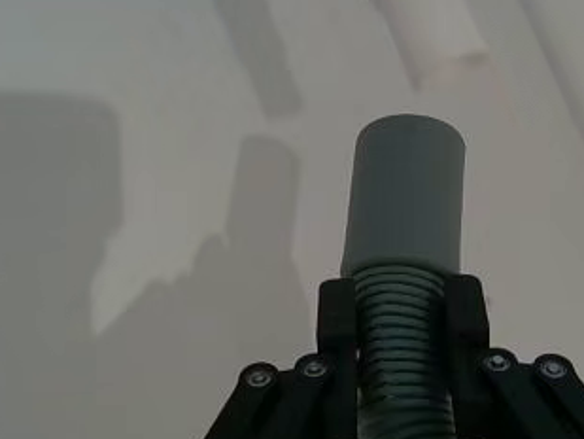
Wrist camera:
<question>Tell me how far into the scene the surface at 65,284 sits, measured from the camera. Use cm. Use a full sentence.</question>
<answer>From the lens, the surface at 65,284 is about 23.7 centimetres away.</answer>
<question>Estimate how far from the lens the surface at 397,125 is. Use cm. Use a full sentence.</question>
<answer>The surface at 397,125 lies at roughly 18.2 centimetres from the camera.</answer>
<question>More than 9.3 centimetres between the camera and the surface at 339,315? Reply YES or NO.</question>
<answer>YES</answer>
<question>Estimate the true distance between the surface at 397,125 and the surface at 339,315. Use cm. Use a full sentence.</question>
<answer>As the crow flies, the surface at 397,125 to the surface at 339,315 is 5.1 centimetres.</answer>
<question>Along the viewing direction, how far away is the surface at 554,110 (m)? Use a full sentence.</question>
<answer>Seen from the camera, the surface at 554,110 lies at a depth of 0.424 metres.</answer>
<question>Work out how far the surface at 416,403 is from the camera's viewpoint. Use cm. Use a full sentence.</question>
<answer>The surface at 416,403 appears at a camera distance of 15.3 centimetres.</answer>
